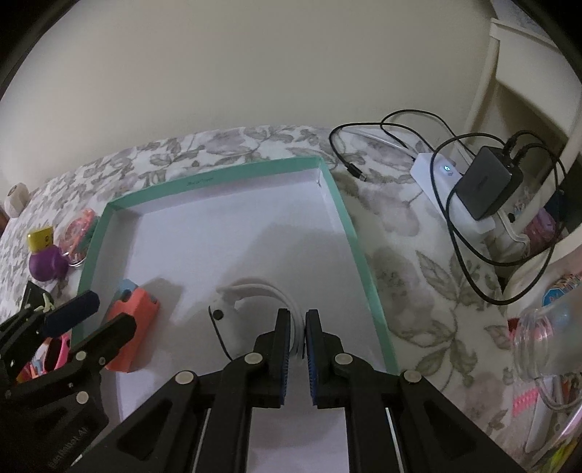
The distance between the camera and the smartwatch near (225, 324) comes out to 11.0 centimetres.
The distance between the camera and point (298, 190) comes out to 20.5 centimetres.
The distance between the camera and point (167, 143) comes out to 27.8 centimetres.
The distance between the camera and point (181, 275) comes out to 16.2 centimetres.
